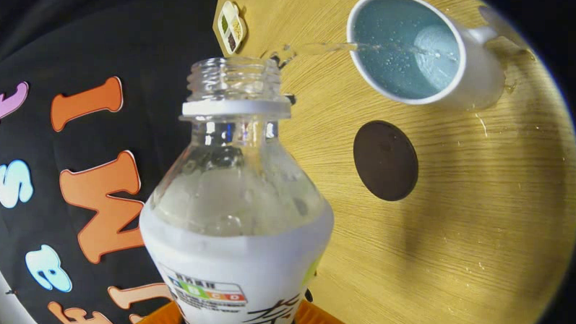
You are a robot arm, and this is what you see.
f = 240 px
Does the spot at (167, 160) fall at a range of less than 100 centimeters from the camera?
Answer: yes
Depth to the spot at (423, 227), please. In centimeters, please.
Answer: 20.9 centimeters
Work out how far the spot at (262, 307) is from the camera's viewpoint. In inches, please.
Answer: 2.4 inches
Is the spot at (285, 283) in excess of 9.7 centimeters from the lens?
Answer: no
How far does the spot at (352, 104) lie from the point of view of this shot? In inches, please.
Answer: 10.9 inches
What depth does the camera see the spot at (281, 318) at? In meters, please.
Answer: 0.069 meters
